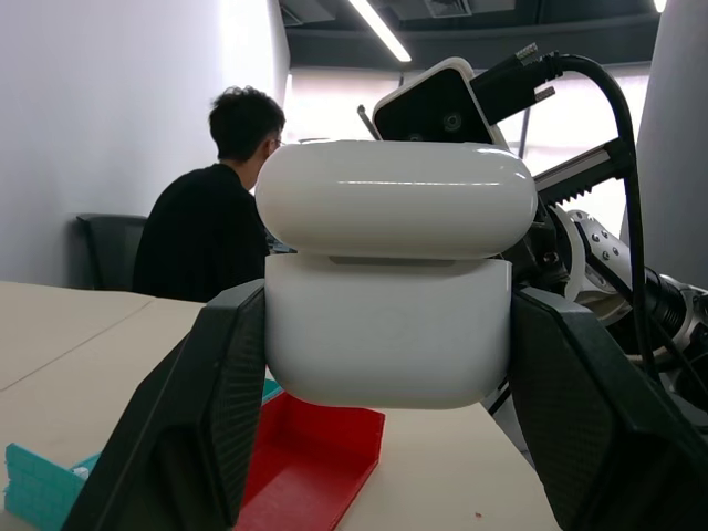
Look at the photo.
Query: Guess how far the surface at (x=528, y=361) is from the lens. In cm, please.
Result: 8.4
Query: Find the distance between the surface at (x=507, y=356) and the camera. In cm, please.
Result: 8.9
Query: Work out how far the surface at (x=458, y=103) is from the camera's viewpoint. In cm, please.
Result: 17.5
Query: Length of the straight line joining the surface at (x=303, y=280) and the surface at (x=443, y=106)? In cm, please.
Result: 12.2
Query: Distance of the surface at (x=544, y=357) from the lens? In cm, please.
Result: 7.7
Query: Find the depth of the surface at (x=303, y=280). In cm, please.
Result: 8.9
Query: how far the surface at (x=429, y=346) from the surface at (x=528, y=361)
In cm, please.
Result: 1.9
